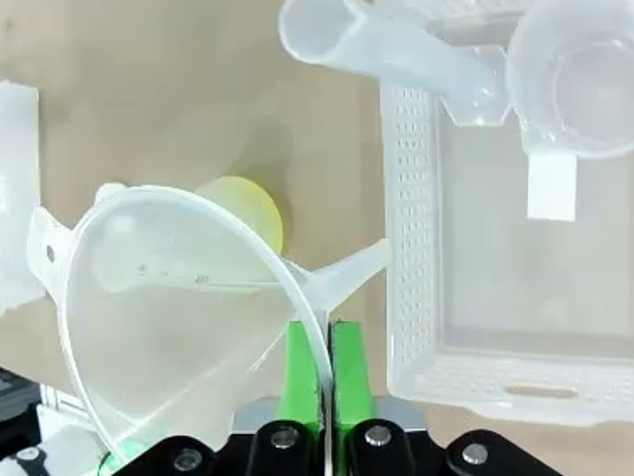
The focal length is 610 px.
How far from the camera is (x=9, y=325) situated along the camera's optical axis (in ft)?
2.629

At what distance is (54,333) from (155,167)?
297mm

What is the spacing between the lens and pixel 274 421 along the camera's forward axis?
109 mm

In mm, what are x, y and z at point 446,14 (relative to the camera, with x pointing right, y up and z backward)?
(96, 164, -420)

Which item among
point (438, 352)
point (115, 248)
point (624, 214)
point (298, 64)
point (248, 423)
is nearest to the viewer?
point (248, 423)

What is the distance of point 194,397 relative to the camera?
18.8 centimetres

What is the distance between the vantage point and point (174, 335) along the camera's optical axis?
190 millimetres

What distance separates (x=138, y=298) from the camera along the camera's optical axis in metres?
0.185

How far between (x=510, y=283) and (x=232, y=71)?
31.5cm

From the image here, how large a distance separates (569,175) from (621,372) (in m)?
0.154

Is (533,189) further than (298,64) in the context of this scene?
No

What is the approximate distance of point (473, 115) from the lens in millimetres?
448

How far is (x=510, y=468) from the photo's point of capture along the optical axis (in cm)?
9.6

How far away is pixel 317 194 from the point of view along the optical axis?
0.526m

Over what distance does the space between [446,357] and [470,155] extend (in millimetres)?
162

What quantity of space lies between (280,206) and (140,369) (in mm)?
368

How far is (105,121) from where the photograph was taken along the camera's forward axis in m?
0.647

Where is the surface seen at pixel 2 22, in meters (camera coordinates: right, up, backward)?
(-0.442, 0.297, -0.737)

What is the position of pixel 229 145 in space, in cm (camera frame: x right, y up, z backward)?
(-8.3, 8.7, -56.6)

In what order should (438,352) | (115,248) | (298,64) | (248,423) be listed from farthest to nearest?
(298,64), (438,352), (115,248), (248,423)

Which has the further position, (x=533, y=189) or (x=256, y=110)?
(x=256, y=110)

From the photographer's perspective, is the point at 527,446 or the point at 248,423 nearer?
the point at 248,423

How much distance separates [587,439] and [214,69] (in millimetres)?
468
